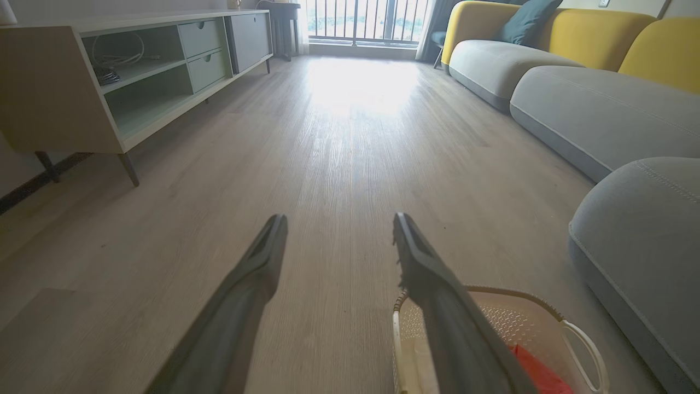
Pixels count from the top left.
**Distance of the long low TV cabinet near (109,76) from the lens? No need to be exact.**
0.9 metres

**Tell me the distance from the camera to the basket near (547,328). No need to be exact.**
0.5 metres

**Estimate how far from the lens the surface at (333,41) is. No need to be exact.**
3.4 metres

